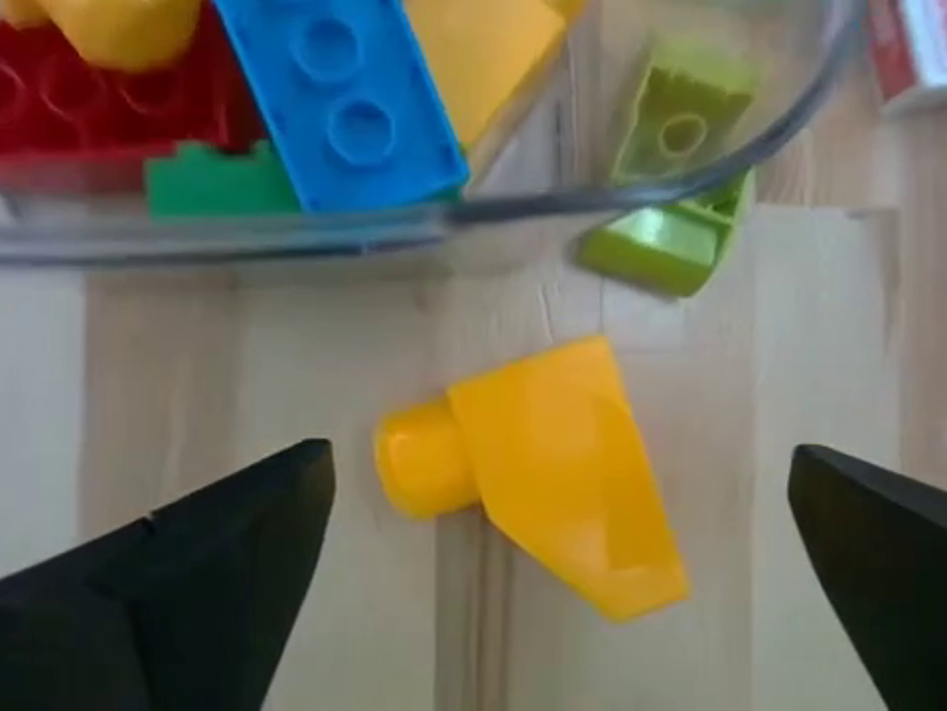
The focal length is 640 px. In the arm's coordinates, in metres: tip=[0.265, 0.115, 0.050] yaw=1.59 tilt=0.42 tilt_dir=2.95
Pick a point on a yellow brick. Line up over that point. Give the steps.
Yellow brick: at (535, 476)
Spot straight below the gripper: (540, 452)
Gap right in the image: about -0.001 m
Gap up in the image: about -0.005 m
Image right, in the arm's axes = (cos(yaw), sin(yaw)) = (cos(1.59), sin(1.59)) = (-0.019, 1.000)
Image up, in the arm's axes = (-sin(yaw), cos(yaw)) = (-1.000, -0.019)
Move = gap right * image right + gap up * image up = -0.001 * (-0.019, 1.000) + (-0.005) * (-1.000, -0.019) = (0.005, -0.001) m
New position = tip + move = (0.265, 0.115) + (0.005, -0.001) = (0.270, 0.114) m
Distance to move = sqrt(0.005^2 + (-0.001)^2) = 0.005 m
Already lined up (within 0.02 m)? 0.005 < 0.02, so yes
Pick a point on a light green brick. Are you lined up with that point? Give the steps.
Light green brick: at (675, 151)
Spot straight below the gripper: (540, 452)
Gap right in the image: about 0.035 m
Gap up in the image: about 0.072 m
Image right, in the arm's axes = (cos(yaw), sin(yaw)) = (cos(1.59), sin(1.59)) = (-0.019, 1.000)
Image up, in the arm's axes = (-sin(yaw), cos(yaw)) = (-1.000, -0.019)
Move = gap right * image right + gap up * image up = 0.035 * (-0.019, 1.000) + 0.072 * (-1.000, -0.019) = (-0.073, 0.034) m
New position = tip + move = (0.265, 0.115) + (-0.073, 0.034) = (0.192, 0.149) m
Distance to move = sqrt((-0.073)^2 + 0.034^2) = 0.081 m
Lined up (within 0.02 m)? 0.081 >= 0.02, so no
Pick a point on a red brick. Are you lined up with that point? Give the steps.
Red brick: at (42, 109)
Spot straight below the gripper: (540, 452)
Gap right in the image: about -0.108 m
Gap up in the image: about 0.074 m
Image right, in the arm's axes = (cos(yaw), sin(yaw)) = (cos(1.59), sin(1.59)) = (-0.019, 1.000)
Image up, in the arm's axes = (-sin(yaw), cos(yaw)) = (-1.000, -0.019)
Move = gap right * image right + gap up * image up = -0.108 * (-0.019, 1.000) + 0.074 * (-1.000, -0.019) = (-0.072, -0.109) m
New position = tip + move = (0.265, 0.115) + (-0.072, -0.109) = (0.193, 0.006) m
Distance to move = sqrt((-0.072)^2 + (-0.109)^2) = 0.131 m
Lined up (within 0.02 m)? 0.131 >= 0.02, so no
